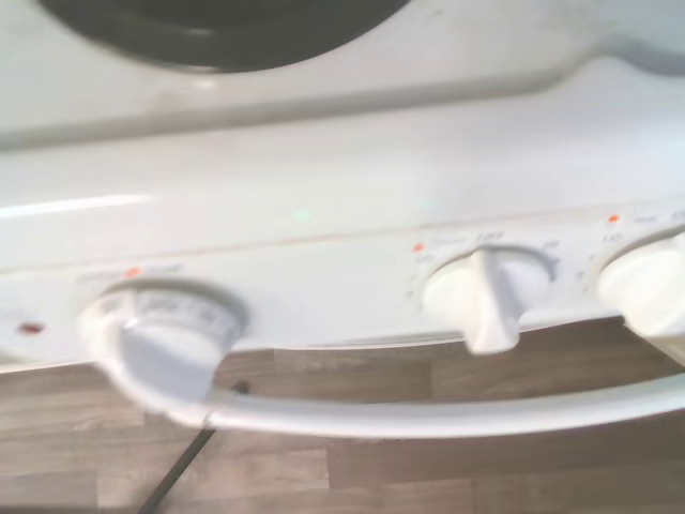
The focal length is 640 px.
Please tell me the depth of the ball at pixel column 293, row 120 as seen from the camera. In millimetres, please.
not in this picture
